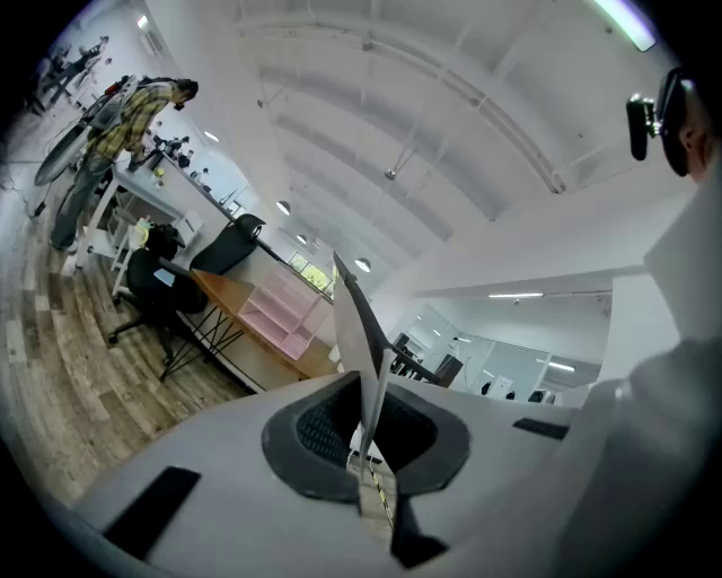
What's the camera's distance to point column 241, row 222, in metres? Format: JSON
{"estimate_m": 1.08}

What's the camera's distance to point column 410, row 330, in metres? Format: JSON
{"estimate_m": 4.06}

What's the camera's distance to point column 457, row 271, in metres? Format: JSON
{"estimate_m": 2.48}

What's the camera's distance to point column 279, row 260, in metres? Format: JSON
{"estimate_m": 1.24}

